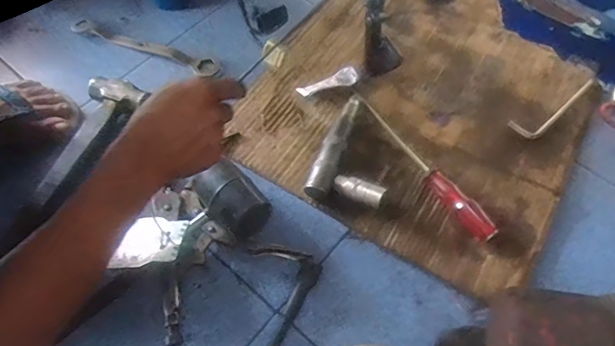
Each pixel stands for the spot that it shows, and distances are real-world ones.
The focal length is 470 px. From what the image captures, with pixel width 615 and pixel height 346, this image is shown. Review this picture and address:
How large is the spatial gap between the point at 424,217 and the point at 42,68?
59.5cm

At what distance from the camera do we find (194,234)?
0.55 meters

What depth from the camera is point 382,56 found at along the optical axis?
67.7cm

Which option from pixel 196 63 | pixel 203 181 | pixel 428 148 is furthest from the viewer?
pixel 196 63

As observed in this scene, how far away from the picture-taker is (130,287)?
0.50 m

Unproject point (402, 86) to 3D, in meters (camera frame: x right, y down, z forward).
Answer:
(0.137, -0.125, 0.682)

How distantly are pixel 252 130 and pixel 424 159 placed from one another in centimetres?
23.4

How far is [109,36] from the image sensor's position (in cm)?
74.4

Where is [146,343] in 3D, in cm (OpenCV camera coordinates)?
(-17.1, 18.1, 50.3)

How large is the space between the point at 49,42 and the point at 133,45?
135 millimetres

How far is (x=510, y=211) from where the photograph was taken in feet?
1.92

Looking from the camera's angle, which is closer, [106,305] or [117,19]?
[106,305]

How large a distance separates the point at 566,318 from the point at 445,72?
482mm

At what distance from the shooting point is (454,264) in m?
0.55

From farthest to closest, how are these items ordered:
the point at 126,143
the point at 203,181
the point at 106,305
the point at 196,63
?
the point at 196,63
the point at 203,181
the point at 106,305
the point at 126,143

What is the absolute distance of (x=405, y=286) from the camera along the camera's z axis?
54.4 centimetres

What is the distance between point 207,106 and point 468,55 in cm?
45.1

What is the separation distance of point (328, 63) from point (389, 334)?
1.303 ft

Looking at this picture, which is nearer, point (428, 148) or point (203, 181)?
point (203, 181)

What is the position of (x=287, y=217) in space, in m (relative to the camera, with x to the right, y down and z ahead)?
(-0.024, 0.055, 0.583)

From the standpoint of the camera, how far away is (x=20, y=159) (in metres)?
0.62

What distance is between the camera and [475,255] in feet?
1.81

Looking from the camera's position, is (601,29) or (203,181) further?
(203,181)
